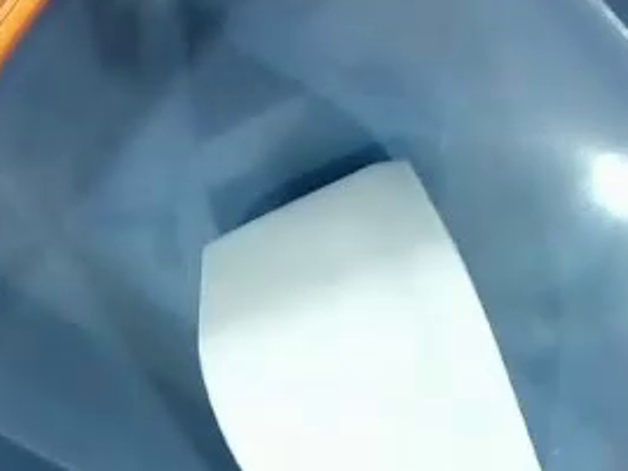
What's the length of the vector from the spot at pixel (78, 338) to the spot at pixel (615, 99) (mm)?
147
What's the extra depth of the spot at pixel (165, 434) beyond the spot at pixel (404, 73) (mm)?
31
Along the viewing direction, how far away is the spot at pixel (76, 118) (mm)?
189
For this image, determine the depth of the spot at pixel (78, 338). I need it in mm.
210
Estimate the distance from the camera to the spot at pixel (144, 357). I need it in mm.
214
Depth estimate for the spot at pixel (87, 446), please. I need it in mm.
222
